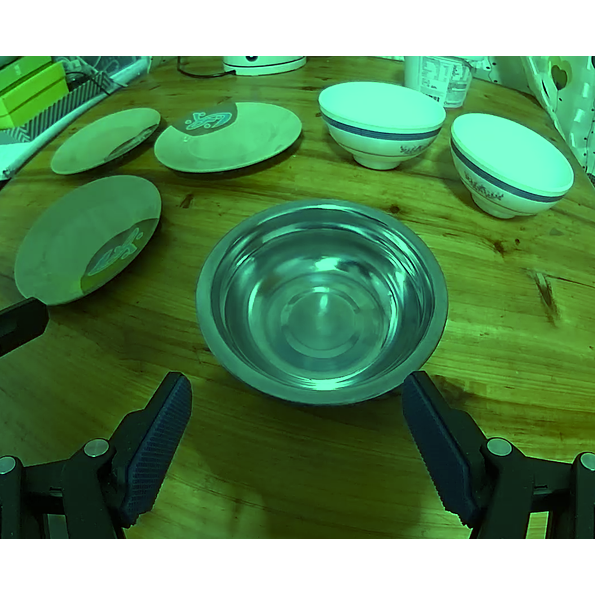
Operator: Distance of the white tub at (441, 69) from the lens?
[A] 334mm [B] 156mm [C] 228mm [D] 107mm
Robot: A
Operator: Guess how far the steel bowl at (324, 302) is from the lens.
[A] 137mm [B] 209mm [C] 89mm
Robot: B
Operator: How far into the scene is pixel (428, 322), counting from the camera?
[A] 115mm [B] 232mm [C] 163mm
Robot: C
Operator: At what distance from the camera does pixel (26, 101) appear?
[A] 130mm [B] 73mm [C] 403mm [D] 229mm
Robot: C
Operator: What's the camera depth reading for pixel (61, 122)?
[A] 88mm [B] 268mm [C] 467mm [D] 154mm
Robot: C
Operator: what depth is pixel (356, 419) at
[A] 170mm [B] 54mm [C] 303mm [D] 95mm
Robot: A
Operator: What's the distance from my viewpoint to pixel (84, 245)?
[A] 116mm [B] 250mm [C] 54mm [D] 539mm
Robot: B
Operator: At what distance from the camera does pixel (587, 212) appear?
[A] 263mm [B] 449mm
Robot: A
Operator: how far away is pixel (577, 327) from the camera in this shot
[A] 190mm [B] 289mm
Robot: A
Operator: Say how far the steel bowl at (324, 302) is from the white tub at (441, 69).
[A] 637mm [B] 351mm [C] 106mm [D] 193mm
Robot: B
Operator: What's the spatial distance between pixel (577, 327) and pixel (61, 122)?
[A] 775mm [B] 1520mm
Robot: A
